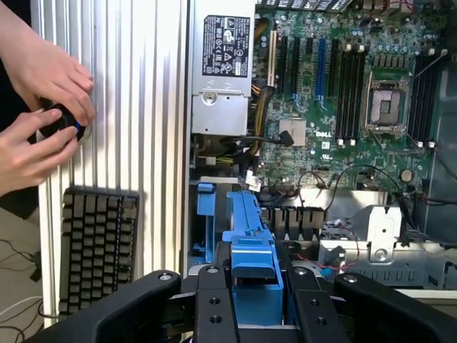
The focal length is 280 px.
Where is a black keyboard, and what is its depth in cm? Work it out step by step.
Pixel: (97, 242)
Endpoints: (61, 251), (134, 256)
Size in pixels = sqrt((134 - 61)^2 + (256 - 251)^2) = 73 px
True size: about 12.3 cm
Depth = focal length * true size / size in pixels = 280 * 12.3 / 73 = 47.2 cm
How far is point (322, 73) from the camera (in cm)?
45.7
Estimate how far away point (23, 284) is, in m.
1.467
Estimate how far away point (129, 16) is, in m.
0.459
